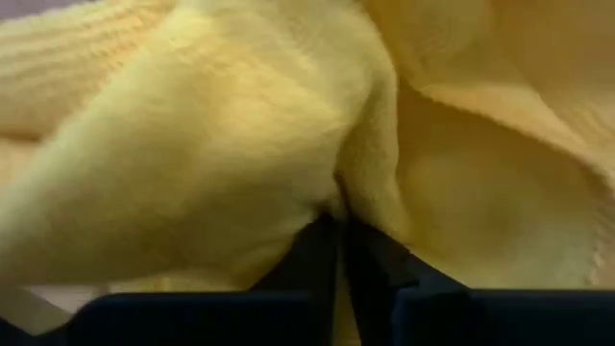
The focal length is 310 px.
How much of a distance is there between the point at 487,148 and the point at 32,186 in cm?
14.4

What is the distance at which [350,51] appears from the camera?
0.291 feet

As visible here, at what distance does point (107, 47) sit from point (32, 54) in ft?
0.069

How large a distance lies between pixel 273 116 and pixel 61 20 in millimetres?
69

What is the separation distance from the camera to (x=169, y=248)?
9.7cm

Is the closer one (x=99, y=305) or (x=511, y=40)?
(x=99, y=305)

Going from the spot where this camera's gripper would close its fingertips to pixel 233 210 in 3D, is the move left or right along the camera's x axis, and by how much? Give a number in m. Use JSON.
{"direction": "left", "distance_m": 0.035}

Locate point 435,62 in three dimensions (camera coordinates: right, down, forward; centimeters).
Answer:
(4.0, -3.7, 10.3)

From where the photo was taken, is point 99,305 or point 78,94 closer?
point 99,305

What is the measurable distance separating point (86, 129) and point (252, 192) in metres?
0.048

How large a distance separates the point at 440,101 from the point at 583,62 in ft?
0.165

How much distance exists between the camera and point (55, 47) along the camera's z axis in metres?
0.090

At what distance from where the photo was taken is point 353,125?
9.2 cm

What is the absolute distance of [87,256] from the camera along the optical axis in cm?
9.2

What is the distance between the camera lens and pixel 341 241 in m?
0.096

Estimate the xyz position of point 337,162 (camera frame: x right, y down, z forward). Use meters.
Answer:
(0.007, -0.003, 0.096)

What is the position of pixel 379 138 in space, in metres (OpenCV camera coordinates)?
(0.020, -0.011, 0.095)

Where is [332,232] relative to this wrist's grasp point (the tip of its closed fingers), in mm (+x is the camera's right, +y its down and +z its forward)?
(-5, -2, -21)

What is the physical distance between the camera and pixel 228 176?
0.287ft

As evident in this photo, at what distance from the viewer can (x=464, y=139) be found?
11.2 cm

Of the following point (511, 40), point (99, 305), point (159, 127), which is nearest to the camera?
point (99, 305)

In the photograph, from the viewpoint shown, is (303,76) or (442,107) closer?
(303,76)

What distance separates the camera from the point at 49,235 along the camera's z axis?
0.087 meters

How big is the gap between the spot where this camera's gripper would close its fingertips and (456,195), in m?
0.045

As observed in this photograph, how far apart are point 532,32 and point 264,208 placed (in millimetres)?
108

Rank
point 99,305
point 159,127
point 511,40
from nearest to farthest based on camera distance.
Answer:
point 99,305 < point 159,127 < point 511,40

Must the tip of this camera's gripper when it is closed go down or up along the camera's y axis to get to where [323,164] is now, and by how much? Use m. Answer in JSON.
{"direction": "up", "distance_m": 0.021}
